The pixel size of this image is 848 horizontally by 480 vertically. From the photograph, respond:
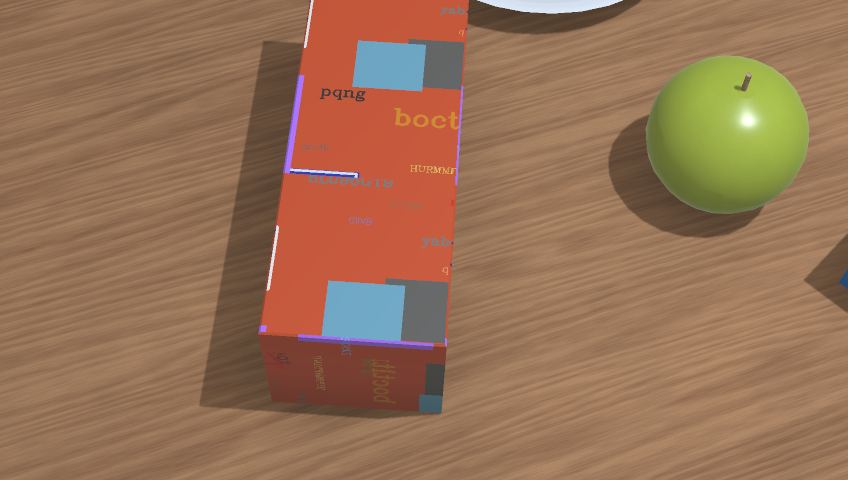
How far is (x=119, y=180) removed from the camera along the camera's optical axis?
599mm

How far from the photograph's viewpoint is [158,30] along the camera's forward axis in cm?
64.9

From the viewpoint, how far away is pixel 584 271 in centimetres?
57.7

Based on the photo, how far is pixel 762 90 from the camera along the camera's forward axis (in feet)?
1.80

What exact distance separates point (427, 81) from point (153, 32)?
17.7 centimetres

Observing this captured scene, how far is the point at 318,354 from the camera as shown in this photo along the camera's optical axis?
1.628ft

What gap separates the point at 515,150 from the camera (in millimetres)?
613

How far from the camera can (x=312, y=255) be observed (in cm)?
50.3

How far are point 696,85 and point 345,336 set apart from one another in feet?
0.66

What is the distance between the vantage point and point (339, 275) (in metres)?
0.50

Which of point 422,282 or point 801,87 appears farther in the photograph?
point 801,87

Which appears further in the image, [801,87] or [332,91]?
[801,87]

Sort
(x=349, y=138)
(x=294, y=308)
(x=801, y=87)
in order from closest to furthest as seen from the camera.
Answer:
(x=294, y=308), (x=349, y=138), (x=801, y=87)

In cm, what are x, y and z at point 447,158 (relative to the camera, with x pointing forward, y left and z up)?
(52.9, -1.0, 3.5)

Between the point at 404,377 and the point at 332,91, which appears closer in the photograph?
the point at 404,377

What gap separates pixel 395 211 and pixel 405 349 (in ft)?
0.20

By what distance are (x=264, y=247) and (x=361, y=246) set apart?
0.294 feet

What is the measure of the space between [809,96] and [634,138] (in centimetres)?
9.6

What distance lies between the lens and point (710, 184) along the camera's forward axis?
553mm

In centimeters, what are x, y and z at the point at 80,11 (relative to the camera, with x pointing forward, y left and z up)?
(65.4, 18.1, 12.1)

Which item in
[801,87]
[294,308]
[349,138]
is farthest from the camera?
[801,87]

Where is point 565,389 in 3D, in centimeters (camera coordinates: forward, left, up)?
(54.5, -6.2, -6.6)

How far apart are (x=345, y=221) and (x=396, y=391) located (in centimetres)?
7.5
